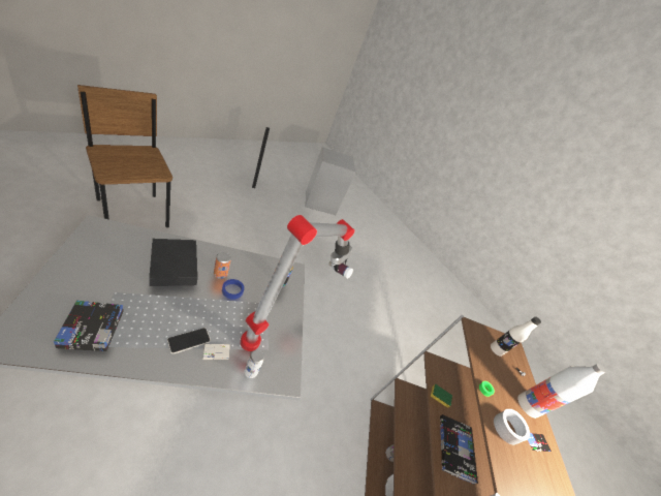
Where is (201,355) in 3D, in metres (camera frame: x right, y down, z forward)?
(-0.500, 0.419, 1.227)

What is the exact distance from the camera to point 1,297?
5.590 ft

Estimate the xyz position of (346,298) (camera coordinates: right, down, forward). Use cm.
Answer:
(13.1, 41.1, 259.1)

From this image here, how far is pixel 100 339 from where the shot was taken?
3.602ft

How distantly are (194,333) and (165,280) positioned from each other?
274mm

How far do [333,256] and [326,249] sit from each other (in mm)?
1549

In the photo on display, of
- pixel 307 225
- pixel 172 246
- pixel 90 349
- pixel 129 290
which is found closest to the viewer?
pixel 307 225

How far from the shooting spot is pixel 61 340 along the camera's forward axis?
1054mm

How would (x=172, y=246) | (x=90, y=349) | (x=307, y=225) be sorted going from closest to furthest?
(x=307, y=225) → (x=90, y=349) → (x=172, y=246)

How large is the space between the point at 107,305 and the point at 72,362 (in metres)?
0.212

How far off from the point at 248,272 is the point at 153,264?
42.4 centimetres

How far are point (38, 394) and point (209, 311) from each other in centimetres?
93.5

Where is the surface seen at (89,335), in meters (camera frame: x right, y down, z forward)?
(-0.836, 0.303, 1.095)

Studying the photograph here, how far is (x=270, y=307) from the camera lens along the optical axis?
3.785ft

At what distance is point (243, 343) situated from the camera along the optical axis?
128.5 cm

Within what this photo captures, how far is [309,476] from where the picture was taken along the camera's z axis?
63.77 inches

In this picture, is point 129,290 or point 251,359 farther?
point 129,290

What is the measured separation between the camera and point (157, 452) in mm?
1477

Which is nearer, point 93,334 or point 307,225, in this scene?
point 307,225

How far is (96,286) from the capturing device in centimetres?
127.3

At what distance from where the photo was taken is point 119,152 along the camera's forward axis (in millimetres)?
2167

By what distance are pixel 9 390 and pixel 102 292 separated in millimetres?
753

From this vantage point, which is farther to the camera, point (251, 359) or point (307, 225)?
point (251, 359)
